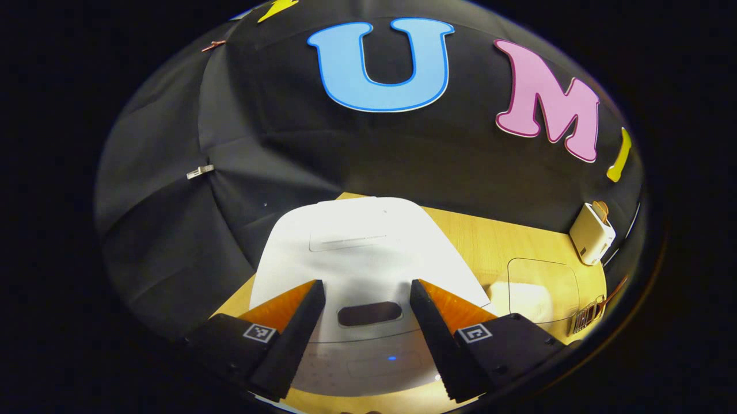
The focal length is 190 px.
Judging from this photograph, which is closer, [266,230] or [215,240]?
[215,240]

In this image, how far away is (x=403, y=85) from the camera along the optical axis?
0.976ft

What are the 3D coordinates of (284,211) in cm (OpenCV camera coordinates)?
(-34.6, -0.9, 70.9)

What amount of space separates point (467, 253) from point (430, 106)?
0.43 metres

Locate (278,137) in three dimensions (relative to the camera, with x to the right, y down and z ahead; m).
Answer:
(-0.291, -0.280, 0.504)

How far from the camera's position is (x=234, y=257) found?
1.943ft

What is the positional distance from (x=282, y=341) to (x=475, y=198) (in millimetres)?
560

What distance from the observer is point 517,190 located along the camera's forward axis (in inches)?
15.30

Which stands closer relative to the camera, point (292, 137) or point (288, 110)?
point (288, 110)

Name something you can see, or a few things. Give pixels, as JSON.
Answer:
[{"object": "rice cooker", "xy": [363, 253]}, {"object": "small blue light", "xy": [391, 358]}]

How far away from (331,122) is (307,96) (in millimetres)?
110

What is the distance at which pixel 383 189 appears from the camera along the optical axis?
0.59 m

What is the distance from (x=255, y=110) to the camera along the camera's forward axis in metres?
0.43

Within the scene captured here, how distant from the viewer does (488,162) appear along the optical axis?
14.64 inches

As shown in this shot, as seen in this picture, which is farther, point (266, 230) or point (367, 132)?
point (266, 230)

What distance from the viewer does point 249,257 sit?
646 mm

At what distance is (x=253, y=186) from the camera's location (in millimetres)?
599

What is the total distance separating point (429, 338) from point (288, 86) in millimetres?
612
